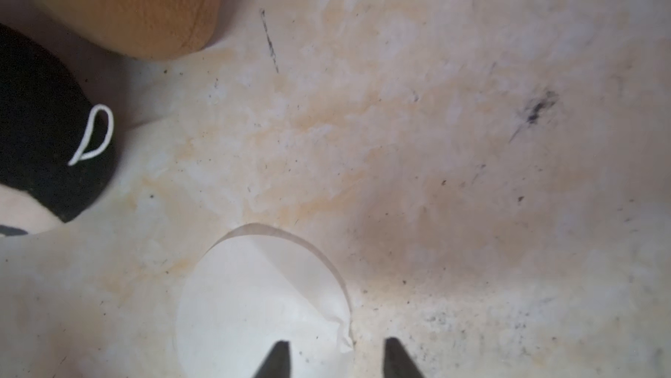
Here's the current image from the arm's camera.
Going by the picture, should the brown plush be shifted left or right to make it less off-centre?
Right.
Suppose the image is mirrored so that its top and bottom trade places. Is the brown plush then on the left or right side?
Left.
